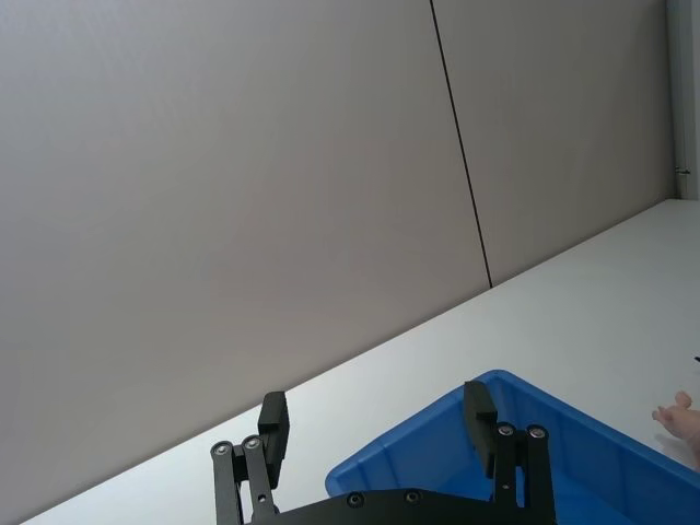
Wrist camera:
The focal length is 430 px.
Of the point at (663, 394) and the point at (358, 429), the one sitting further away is the point at (358, 429).
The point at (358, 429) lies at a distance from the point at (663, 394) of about 29.5cm.
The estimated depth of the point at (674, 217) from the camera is 73.0cm.
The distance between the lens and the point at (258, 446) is 16.2cm.
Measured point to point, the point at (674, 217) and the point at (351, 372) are 61.5cm apart.
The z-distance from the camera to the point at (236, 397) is 55.8cm.
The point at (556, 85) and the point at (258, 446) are 69.5cm apart.
